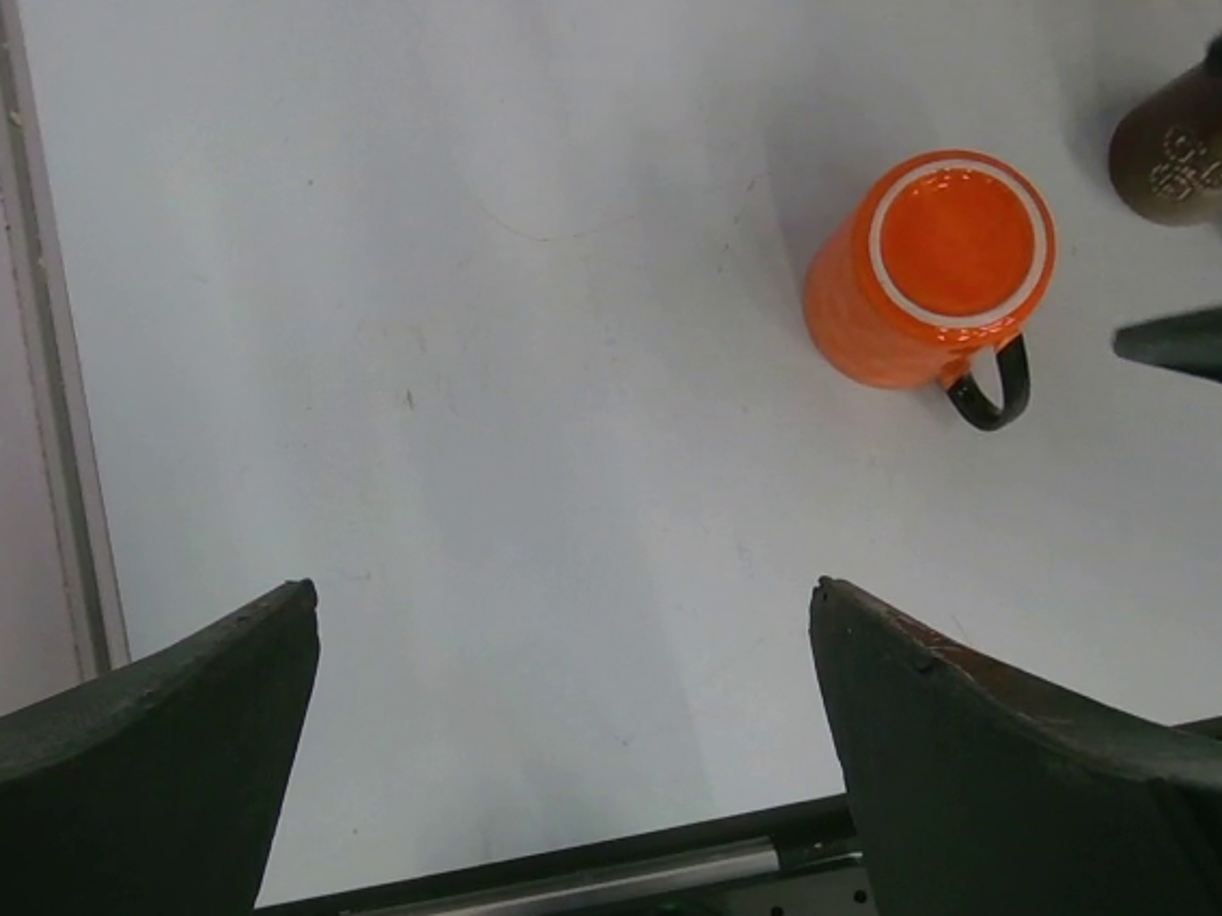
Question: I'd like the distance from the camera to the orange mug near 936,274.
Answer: 13.4 in.

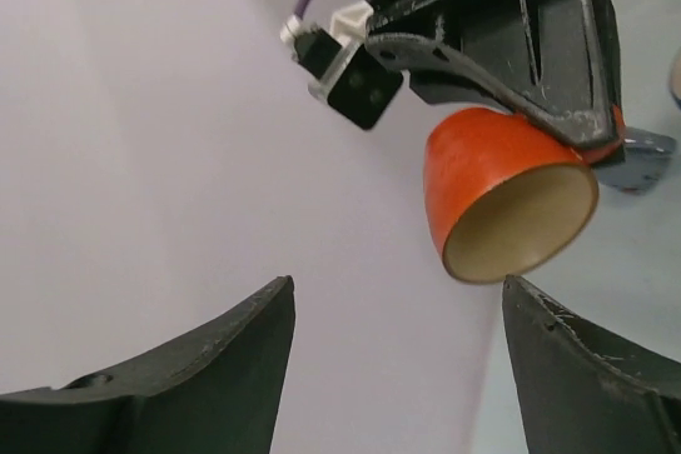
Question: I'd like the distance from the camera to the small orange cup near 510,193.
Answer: 6.9 in.

